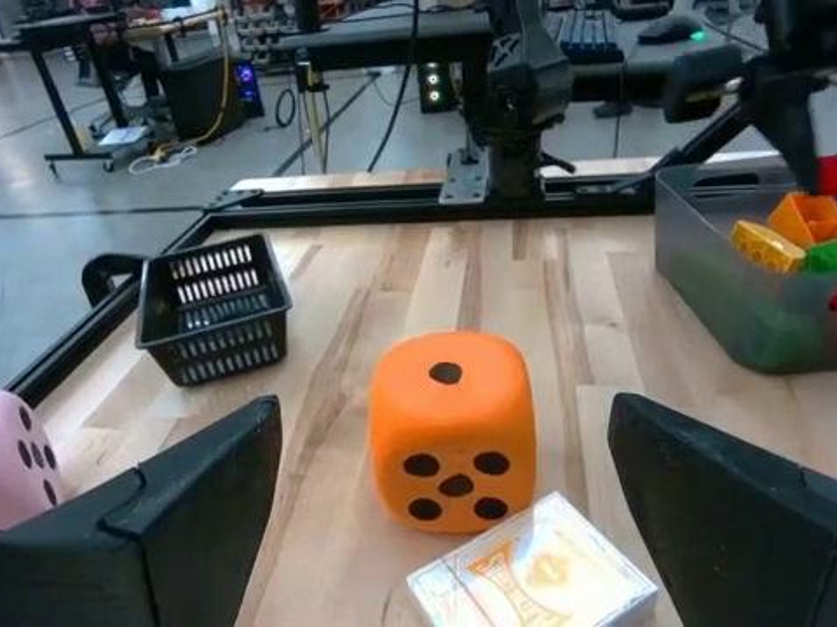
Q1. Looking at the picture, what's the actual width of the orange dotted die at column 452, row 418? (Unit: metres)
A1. 0.078 metres or so.

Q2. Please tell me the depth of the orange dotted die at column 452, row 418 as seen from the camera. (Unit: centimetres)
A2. Close to 26.0 centimetres.

